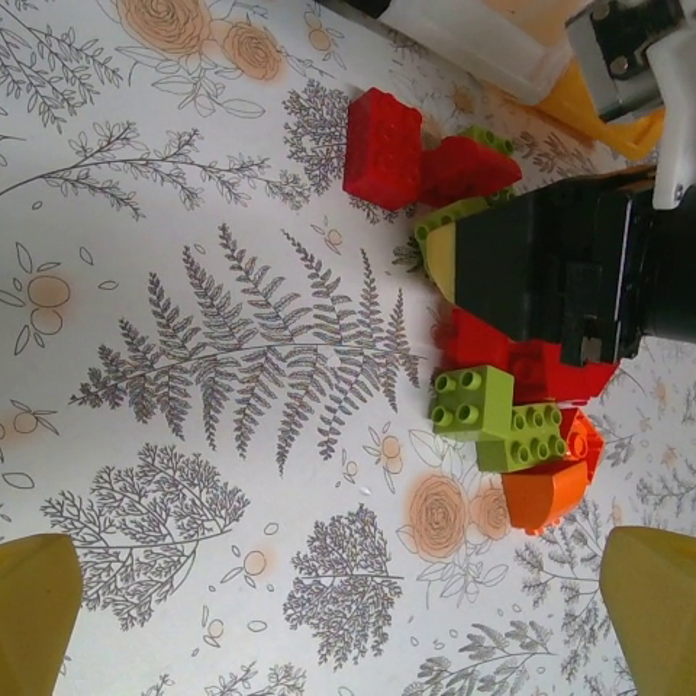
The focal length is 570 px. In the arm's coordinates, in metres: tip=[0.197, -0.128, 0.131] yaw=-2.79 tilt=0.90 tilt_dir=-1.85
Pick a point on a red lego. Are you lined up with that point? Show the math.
Red lego: pixel (384, 126)
Where the gripper would land if lowered straight down: (126, 521)
Offset right in the image ~ 0.097 m
Offset up in the image ~ 0.172 m
Image right, in the arm's axes = (cos(yaw), sin(yaw)) = (cos(-2.79), sin(-2.79)) = (-0.939, -0.344)
Image up, in the arm's axes = (-sin(yaw), cos(yaw)) = (0.344, -0.939)
Move = offset right * image right + offset up * image up = 0.097 * (-0.939, -0.344) + 0.172 * (0.344, -0.939) = (-0.032, -0.195) m
Target = tip + move = (0.197, -0.128) + (-0.032, -0.195) = (0.165, -0.323) m
Length of the move = sqrt((-0.032)**2 + (-0.195)**2) = 0.198 m
Lined up (within 0.02 m)? 0.198 >= 0.02, so no
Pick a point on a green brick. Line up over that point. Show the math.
Green brick: pixel (471, 409)
Where the gripper would land if lowered straight down: (126, 521)
Offset right in the image ~ 0.143 m
Offset up in the image ~ 0.044 m
Image right, in the arm's axes = (cos(yaw), sin(yaw)) = (cos(-2.79), sin(-2.79)) = (-0.939, -0.344)
Image up, in the arm's axes = (-sin(yaw), cos(yaw)) = (0.344, -0.939)
Move = offset right * image right + offset up * image up = 0.143 * (-0.939, -0.344) + 0.044 * (0.344, -0.939) = (-0.119, -0.091) m
Target = tip + move = (0.197, -0.128) + (-0.119, -0.091) = (0.078, -0.219) m
Length of the move = sqrt((-0.119)**2 + (-0.091)**2) = 0.150 m
Lined up before the move (within 0.02 m)? 0.150 >= 0.02, so no
